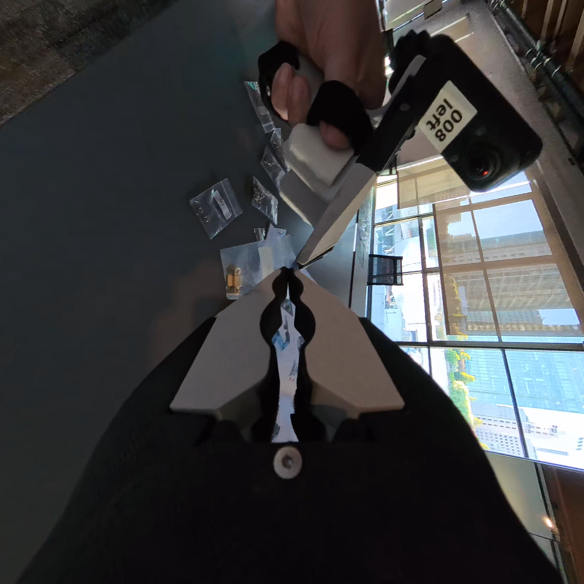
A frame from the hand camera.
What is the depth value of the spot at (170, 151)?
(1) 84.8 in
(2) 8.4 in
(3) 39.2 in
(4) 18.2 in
(2) 8.4 in
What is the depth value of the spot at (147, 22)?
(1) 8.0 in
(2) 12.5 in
(1) 8.0 in
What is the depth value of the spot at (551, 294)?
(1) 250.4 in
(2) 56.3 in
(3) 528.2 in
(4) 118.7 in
(4) 118.7 in
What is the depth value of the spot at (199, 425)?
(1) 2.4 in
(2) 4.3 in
(1) 2.4 in
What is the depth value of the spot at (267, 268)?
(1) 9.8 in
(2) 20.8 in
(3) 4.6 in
(1) 9.8 in
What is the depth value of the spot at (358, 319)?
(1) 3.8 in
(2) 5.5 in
(1) 3.8 in
